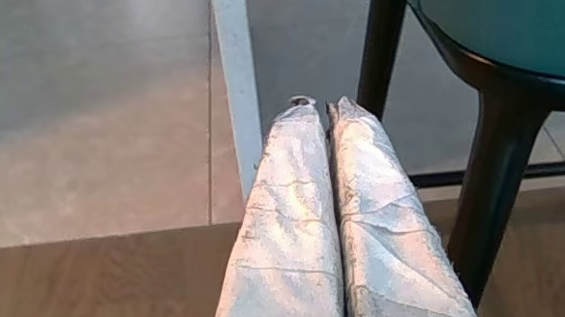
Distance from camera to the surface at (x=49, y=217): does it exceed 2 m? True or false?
false
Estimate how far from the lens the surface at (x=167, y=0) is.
157.3 cm
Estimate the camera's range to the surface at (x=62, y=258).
96.3 cm
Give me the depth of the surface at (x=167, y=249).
96.7 cm
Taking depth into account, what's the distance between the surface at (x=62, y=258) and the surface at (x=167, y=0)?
82.5 cm
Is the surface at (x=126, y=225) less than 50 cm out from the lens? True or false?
false
